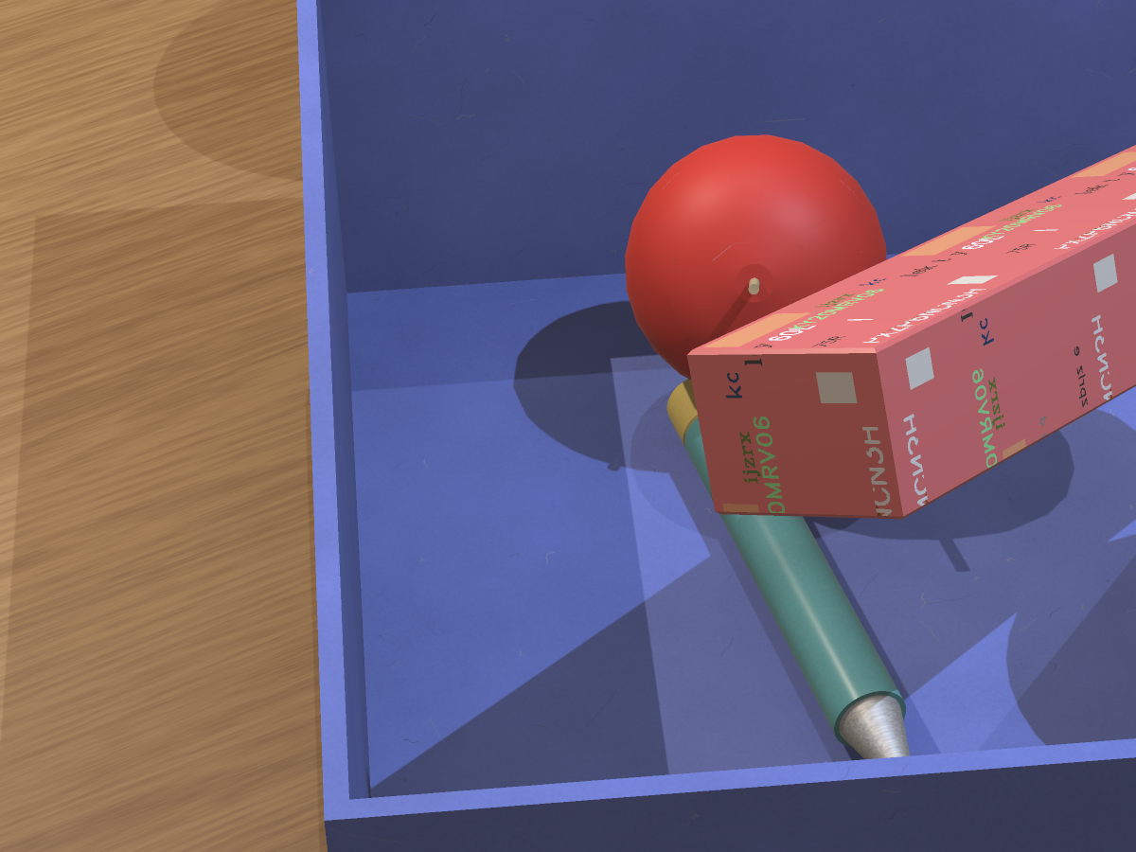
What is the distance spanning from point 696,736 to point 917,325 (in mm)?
165

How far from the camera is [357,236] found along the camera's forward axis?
874 mm

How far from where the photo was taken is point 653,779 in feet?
1.94

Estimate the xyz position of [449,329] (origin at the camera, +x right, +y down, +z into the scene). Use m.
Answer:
(-0.031, -0.025, 0.873)

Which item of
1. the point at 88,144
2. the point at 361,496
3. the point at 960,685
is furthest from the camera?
the point at 88,144

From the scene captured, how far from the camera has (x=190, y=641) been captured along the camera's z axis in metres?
0.80

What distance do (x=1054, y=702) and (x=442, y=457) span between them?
6.65 inches

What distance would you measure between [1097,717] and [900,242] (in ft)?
0.58

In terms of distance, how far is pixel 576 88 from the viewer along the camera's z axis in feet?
2.78

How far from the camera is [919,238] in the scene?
2.918 ft

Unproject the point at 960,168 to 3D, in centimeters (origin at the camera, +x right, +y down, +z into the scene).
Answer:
(10.3, -6.8, 87.5)

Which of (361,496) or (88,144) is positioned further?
(88,144)

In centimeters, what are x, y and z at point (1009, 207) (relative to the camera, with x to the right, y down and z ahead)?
(9.6, -4.7, 72.4)

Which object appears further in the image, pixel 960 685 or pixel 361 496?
pixel 361 496

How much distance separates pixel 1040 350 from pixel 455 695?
0.600 feet

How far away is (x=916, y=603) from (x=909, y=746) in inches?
1.84

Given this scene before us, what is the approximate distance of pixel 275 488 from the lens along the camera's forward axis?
2.744 feet

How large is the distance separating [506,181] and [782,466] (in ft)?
0.81

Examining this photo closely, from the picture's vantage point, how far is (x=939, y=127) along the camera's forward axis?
2.841 ft

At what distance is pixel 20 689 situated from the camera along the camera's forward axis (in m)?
0.79

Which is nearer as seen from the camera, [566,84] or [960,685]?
[960,685]

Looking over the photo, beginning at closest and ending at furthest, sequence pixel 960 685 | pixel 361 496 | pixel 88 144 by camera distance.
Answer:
pixel 960 685
pixel 361 496
pixel 88 144

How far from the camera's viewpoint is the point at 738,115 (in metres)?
0.86
